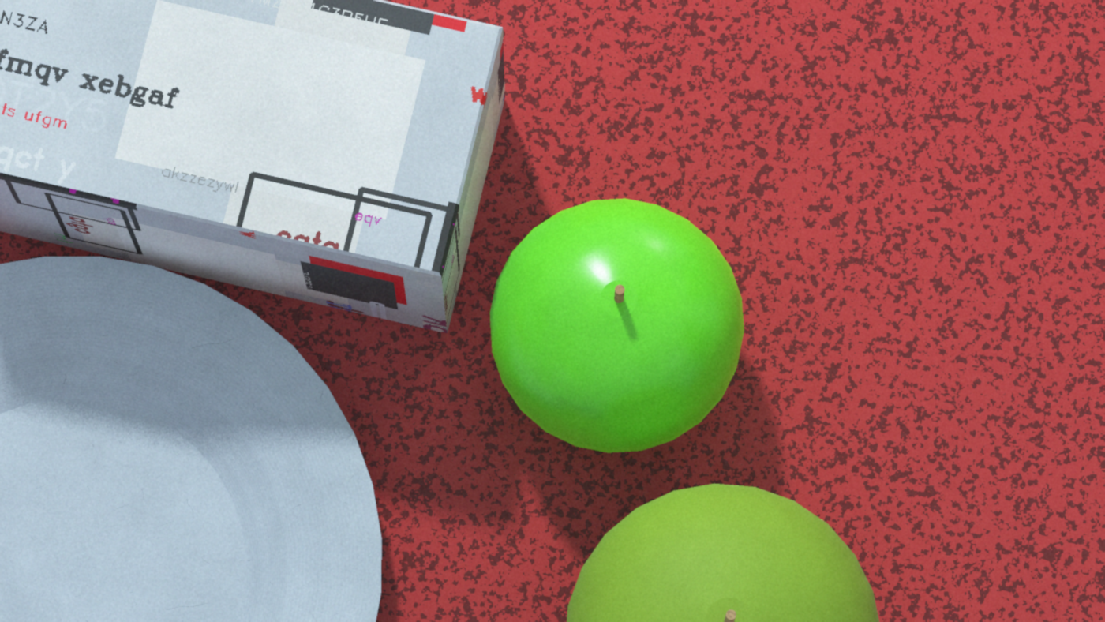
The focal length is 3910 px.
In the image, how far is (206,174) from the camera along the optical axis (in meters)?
1.00

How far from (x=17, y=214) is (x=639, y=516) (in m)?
0.19

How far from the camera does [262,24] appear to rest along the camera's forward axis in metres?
1.01

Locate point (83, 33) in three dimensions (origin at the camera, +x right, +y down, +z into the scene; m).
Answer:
(-0.121, -0.072, 1.012)

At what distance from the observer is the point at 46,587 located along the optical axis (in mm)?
1044

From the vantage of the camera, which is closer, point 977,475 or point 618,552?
point 618,552

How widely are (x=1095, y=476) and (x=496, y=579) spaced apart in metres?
0.16

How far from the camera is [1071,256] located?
1.07 metres

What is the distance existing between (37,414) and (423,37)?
0.15 metres

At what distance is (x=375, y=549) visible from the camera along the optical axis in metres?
1.03

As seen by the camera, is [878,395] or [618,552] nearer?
[618,552]

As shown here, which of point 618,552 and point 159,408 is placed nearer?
point 618,552

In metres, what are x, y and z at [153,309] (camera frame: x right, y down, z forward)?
(-0.107, 0.000, 1.051)

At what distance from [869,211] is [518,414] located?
112mm

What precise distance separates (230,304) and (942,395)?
19.4 centimetres

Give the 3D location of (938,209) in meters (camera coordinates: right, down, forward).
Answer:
(0.106, -0.028, 1.072)

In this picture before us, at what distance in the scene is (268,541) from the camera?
1043 millimetres

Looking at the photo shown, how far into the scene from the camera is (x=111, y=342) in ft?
3.45

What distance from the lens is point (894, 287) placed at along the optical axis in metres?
1.07

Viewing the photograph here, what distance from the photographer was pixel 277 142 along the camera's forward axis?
39.61 inches

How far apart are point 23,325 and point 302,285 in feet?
0.25
